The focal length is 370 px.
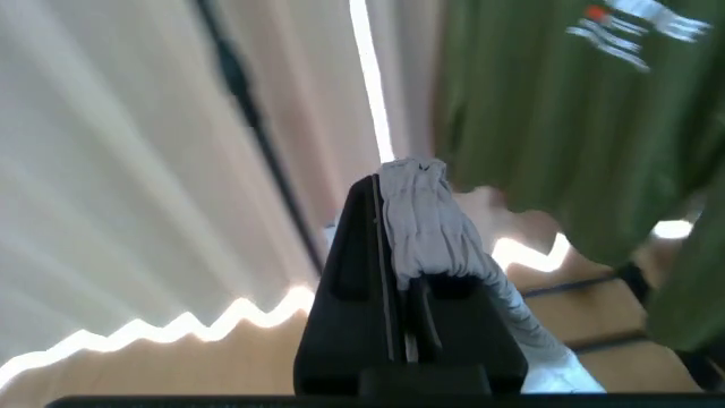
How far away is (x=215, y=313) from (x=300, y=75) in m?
0.77

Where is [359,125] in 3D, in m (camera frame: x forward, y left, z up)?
(0.636, -0.005, 0.131)

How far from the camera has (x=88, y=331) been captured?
3.494ft

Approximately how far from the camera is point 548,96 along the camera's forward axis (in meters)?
0.48

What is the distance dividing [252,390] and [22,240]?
61.7 cm

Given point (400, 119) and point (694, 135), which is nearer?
point (694, 135)

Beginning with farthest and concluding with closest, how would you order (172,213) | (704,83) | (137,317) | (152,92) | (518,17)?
(137,317), (172,213), (152,92), (518,17), (704,83)

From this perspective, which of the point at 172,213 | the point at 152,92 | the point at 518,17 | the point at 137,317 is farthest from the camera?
the point at 137,317

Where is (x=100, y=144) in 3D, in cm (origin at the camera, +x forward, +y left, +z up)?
(64.4, 44.5, 10.0)

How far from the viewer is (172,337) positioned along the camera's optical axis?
109.8cm

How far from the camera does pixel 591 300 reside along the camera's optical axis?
3.047 ft

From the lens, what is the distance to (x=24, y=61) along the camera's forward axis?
0.53 metres

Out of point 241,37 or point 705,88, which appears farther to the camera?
point 241,37

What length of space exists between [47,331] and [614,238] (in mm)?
1379

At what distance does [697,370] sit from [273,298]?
1.01 m

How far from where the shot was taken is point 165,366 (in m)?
1.04

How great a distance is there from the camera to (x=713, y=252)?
0.43m

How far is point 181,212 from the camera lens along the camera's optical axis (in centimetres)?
75.2

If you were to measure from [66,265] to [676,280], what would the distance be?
1136 millimetres

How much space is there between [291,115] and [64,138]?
1.245 ft

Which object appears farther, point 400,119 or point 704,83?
point 400,119

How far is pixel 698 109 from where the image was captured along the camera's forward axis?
37.7cm

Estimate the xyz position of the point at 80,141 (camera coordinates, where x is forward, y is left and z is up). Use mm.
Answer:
(631, 469, 103)
